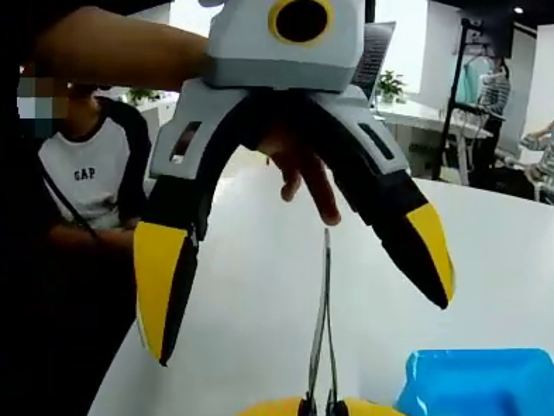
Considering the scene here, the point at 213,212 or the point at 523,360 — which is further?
the point at 213,212

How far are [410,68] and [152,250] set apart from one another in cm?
431.5

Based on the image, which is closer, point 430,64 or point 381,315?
point 381,315

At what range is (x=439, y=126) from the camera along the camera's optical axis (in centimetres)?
174.3

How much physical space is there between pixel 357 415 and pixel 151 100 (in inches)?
150.25

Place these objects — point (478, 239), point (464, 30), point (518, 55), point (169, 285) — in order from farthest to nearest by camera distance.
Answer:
1. point (518, 55)
2. point (464, 30)
3. point (478, 239)
4. point (169, 285)

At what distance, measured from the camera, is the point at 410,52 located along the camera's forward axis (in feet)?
11.219

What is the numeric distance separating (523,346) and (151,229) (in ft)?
1.064

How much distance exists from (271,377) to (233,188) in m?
0.383

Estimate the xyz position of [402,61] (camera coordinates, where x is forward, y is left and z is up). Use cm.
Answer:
(348.6, -157.8, 209.0)

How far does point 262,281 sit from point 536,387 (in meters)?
0.275

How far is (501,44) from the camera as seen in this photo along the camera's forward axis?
3.682 feet

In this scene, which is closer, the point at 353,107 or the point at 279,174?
the point at 353,107

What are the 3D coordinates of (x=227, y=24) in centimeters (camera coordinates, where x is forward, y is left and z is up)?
(11.6, 2.5, 8.3)

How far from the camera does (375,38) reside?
63.9 cm

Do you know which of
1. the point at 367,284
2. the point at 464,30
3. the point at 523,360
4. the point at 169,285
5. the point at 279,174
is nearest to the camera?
the point at 169,285

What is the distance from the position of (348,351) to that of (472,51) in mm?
1919

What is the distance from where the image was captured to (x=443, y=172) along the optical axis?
207.7 centimetres

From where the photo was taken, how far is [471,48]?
4.443 ft

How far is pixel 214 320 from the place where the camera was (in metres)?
0.254

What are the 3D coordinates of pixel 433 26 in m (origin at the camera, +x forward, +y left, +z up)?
(3.179, -1.959, 2.668)

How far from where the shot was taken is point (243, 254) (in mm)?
351

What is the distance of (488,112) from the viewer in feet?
4.656
